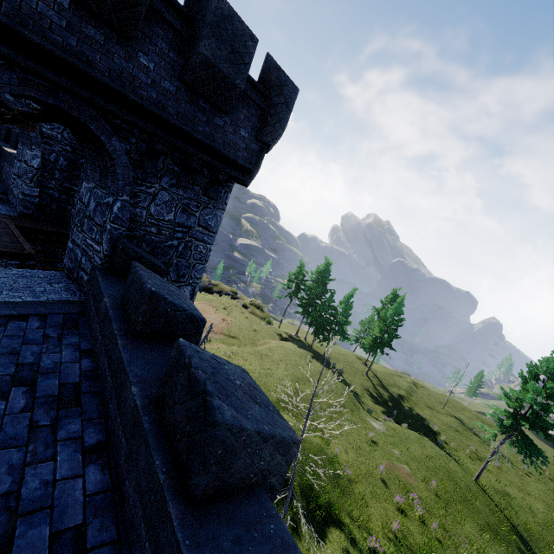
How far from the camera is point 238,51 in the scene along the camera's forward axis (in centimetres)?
644

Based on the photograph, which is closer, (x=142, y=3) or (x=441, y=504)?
(x=142, y=3)

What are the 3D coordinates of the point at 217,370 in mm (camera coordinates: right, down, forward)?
(-688, 1080, 3215)

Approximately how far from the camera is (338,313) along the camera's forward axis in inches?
1480

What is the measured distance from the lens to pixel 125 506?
10.2ft

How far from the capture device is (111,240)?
678 cm

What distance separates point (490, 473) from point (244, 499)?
39.9 m

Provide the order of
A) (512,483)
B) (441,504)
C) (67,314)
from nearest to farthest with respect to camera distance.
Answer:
(67,314), (441,504), (512,483)

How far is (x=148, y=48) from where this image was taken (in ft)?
18.3

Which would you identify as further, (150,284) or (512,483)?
(512,483)

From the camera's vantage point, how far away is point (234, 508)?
258 cm

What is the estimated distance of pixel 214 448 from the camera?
7.73 feet

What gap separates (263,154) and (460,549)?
81.5 feet

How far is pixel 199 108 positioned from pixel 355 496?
21365mm

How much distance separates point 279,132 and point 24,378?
8325 millimetres

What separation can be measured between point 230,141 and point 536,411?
31.4 meters

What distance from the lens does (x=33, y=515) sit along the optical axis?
9.29 ft

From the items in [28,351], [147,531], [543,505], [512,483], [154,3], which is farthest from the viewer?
[512,483]

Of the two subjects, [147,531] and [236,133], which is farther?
[236,133]

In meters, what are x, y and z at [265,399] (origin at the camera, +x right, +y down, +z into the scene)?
(-0.15, 1.55, 3.51)

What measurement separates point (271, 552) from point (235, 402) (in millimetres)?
1220

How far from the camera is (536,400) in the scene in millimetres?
23547

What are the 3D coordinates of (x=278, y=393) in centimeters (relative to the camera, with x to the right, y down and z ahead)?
(11, 1009, 2402)
